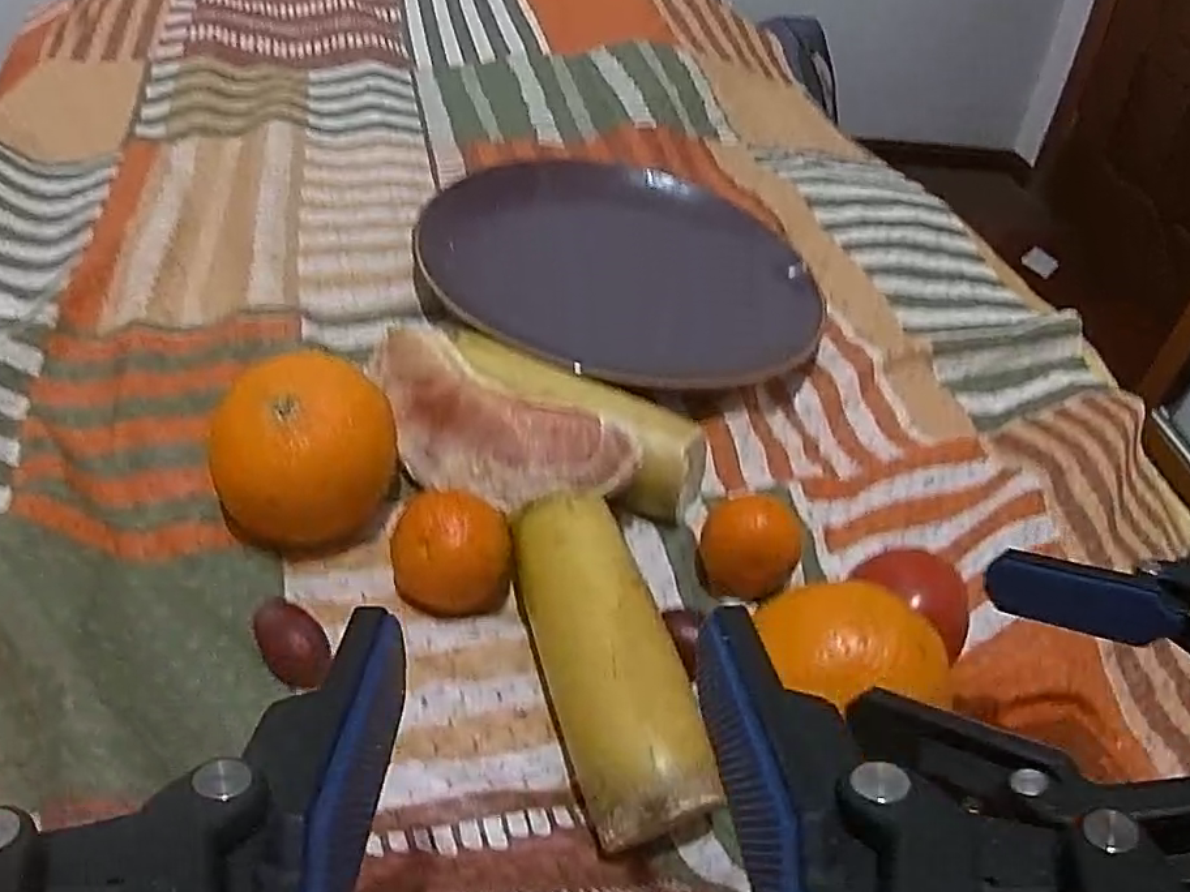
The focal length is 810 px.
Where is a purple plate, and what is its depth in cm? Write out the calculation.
Pixel: (620, 273)
Edge pixels: (420, 213), (818, 332)
Span in pixels = sqrt((818 - 420)**2 + (332 - 213)**2) = 415 px
Real span ~ 19.3 cm
Depth = focal length * real span / span in pixels = 810 * 19.3 / 415 = 37.7 cm
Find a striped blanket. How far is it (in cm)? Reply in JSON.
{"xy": [137, 577], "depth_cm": 23.1}
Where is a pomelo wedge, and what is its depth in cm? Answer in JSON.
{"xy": [513, 433], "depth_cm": 26.2}
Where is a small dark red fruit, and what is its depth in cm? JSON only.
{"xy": [292, 643], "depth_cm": 20.8}
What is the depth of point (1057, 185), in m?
1.875
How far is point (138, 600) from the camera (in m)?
0.223
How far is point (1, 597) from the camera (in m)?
0.192
